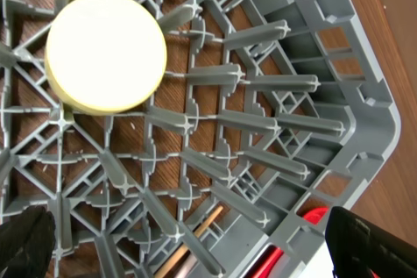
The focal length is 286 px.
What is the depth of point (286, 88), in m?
0.252
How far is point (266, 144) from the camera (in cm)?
31.5
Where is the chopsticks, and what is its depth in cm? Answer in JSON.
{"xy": [208, 222], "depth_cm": 29.0}
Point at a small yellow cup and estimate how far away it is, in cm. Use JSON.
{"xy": [106, 54], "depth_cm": 13.5}
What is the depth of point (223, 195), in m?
0.270
